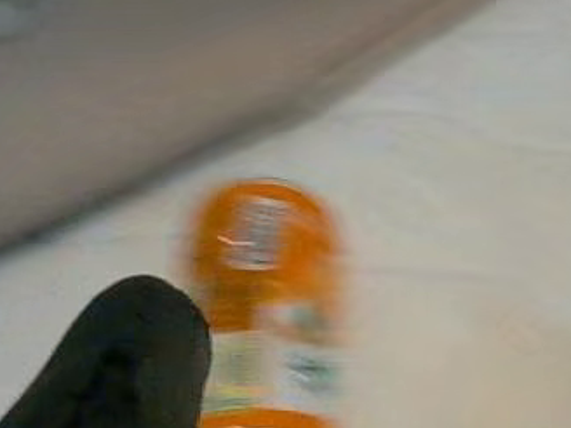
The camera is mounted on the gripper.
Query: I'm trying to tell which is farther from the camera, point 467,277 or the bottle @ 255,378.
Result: point 467,277
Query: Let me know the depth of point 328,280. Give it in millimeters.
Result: 249 millimeters
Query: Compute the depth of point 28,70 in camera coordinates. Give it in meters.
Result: 0.261 meters
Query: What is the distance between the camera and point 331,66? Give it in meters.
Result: 0.363 meters
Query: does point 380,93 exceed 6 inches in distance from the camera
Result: yes
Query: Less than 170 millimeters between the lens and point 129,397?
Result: yes
